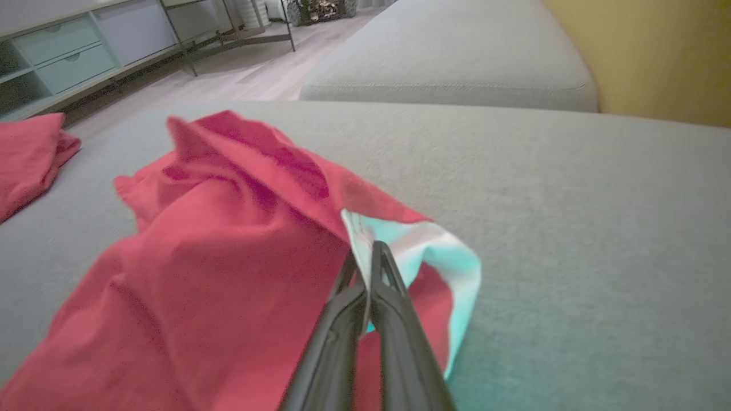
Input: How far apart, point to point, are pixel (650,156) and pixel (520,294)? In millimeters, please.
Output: Pixel (650,156) and pixel (520,294) are 187 millimetres apart.
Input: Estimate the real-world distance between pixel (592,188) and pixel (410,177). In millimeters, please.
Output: The estimated distance from pixel (410,177) to pixel (592,188) is 128 millimetres.
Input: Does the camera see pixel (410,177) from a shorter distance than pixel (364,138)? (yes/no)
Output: Yes.
